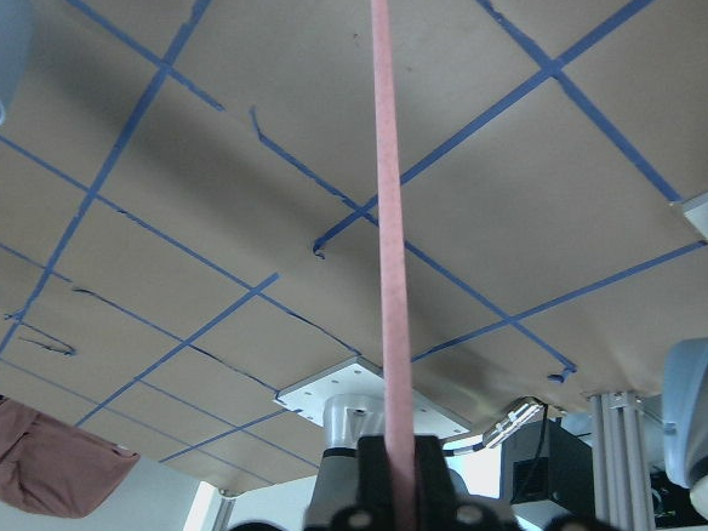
closest between pixel (121, 23) and pixel (401, 263)	pixel (401, 263)
camera depth of pixel (87, 29) (m)	0.506
camera depth of pixel (314, 238) (m)	0.667
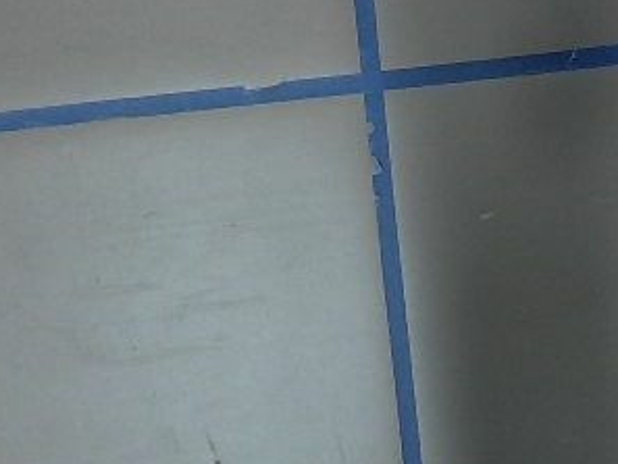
camera depth of pixel (342, 385) (m)	0.512
camera depth of pixel (271, 344) (m)	0.511
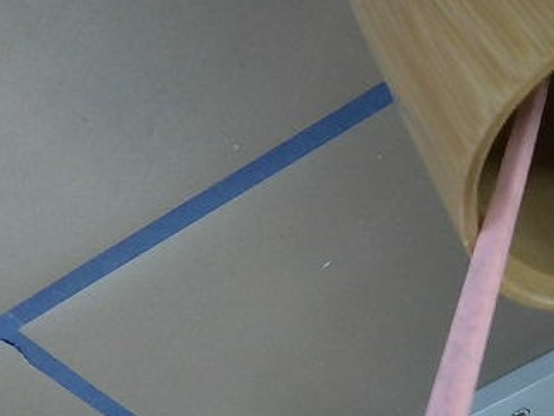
camera depth of pixel (212, 204) (m)	0.319
camera depth of pixel (257, 411) (m)	0.400
